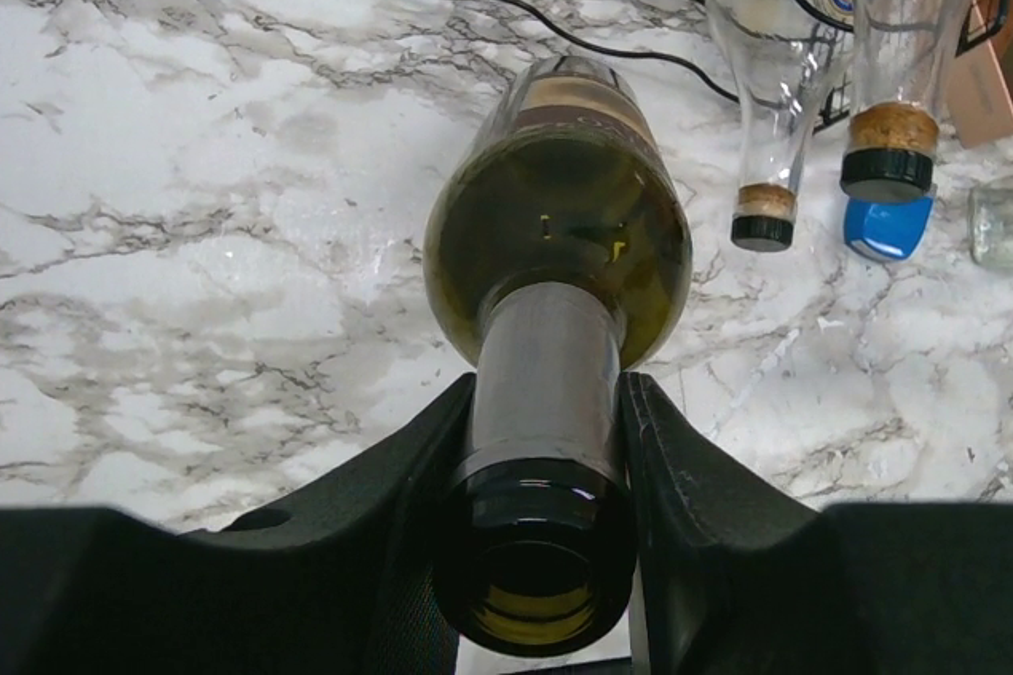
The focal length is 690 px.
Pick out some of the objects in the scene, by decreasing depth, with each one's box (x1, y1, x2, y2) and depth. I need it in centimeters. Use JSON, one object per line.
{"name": "blue plastic object", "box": [844, 188, 935, 262], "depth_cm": 39.2}
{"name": "clear glass bottle", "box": [424, 57, 691, 656], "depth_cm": 15.8}

